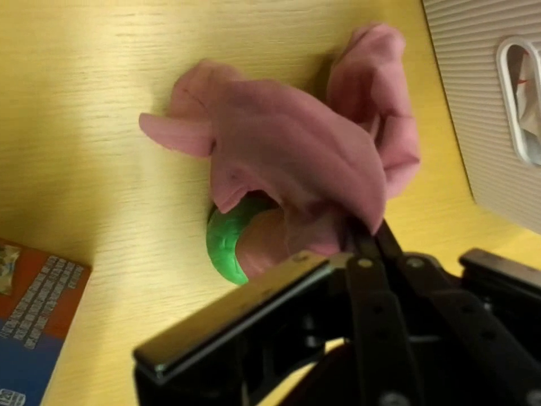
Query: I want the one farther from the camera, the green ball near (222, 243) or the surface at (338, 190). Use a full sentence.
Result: Of the green ball near (222, 243) and the surface at (338, 190), the more distant from the viewpoint is the green ball near (222, 243).
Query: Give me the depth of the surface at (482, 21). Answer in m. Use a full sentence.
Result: The surface at (482, 21) has a depth from the camera of 0.321 metres.
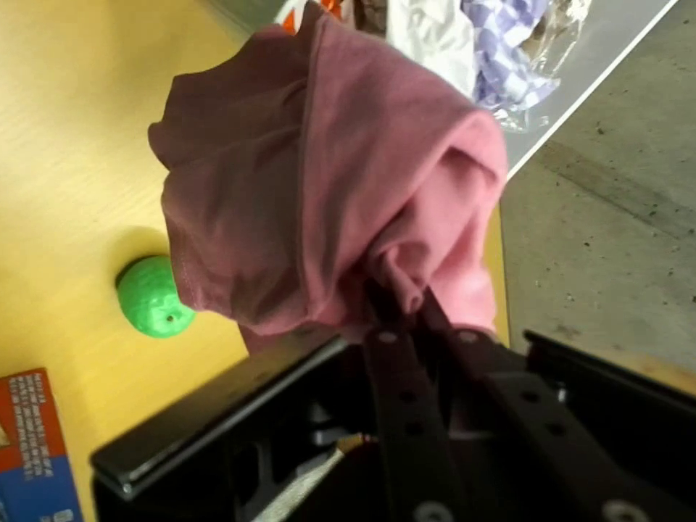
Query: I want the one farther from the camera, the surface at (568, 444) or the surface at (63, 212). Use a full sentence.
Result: Of the surface at (568, 444) and the surface at (63, 212), the more distant from the viewpoint is the surface at (63, 212).
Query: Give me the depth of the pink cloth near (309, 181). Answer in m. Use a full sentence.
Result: The pink cloth near (309, 181) has a depth from the camera of 0.150 metres.
